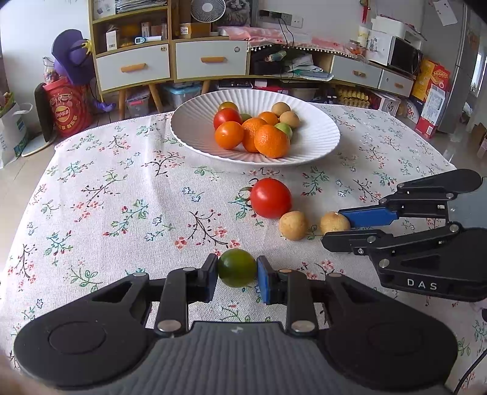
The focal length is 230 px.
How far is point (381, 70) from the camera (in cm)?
111.3
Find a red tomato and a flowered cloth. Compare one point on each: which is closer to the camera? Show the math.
Red tomato: at (269, 195), depth ≈ 18.4 cm
Flowered cloth: at (122, 200), depth ≈ 20.9 cm
Depths: 18.4 < 20.9
Closer: red tomato
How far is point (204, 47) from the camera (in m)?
0.86
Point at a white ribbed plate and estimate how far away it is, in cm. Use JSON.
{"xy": [317, 137], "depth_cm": 25.2}
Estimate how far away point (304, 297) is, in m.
0.08
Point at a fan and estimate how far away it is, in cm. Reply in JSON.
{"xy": [203, 15], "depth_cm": 81.8}
